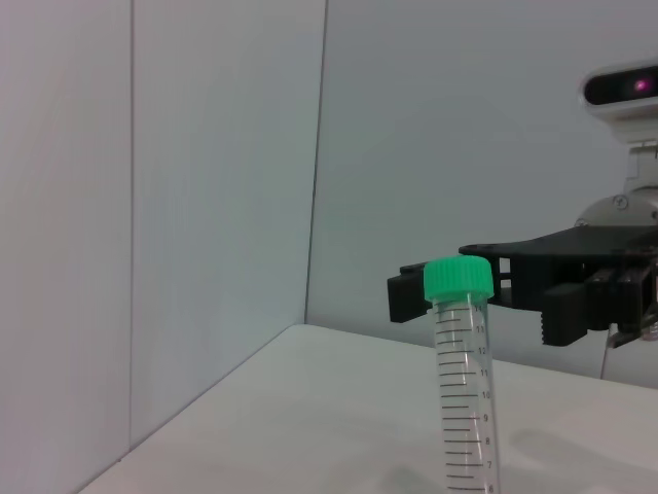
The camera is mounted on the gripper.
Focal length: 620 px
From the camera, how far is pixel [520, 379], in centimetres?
Roughly 74.9 cm.
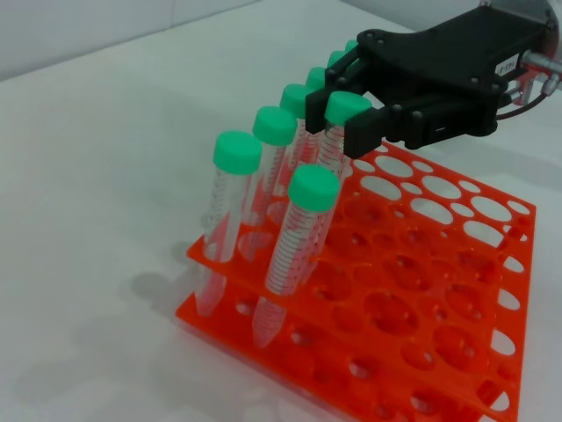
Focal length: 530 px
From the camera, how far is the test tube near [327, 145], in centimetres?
Roughly 27.8 cm.
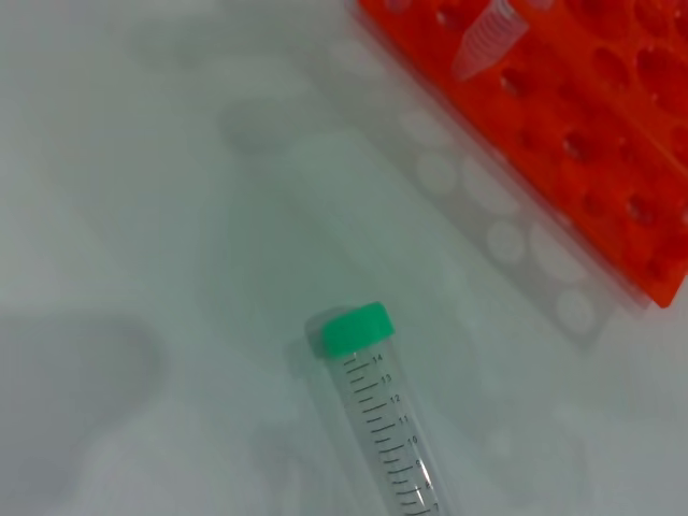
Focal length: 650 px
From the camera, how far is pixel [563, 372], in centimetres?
Roughly 23.3 cm.
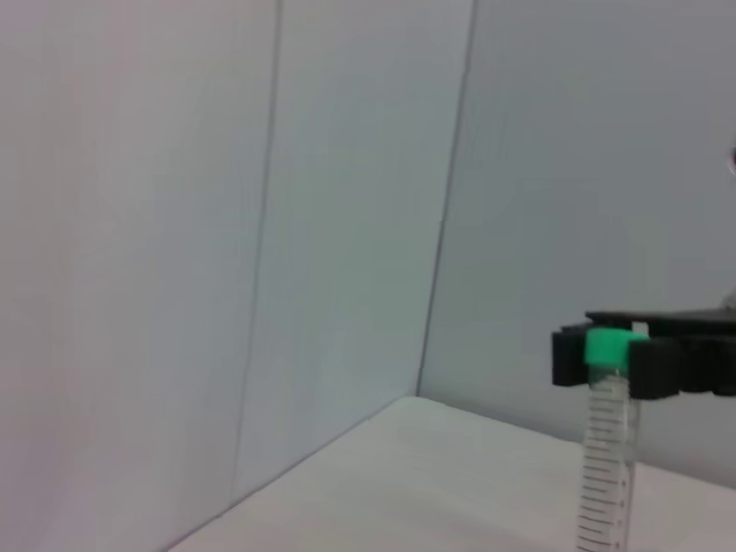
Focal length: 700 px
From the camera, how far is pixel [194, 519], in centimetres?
Roughly 53.2 cm.
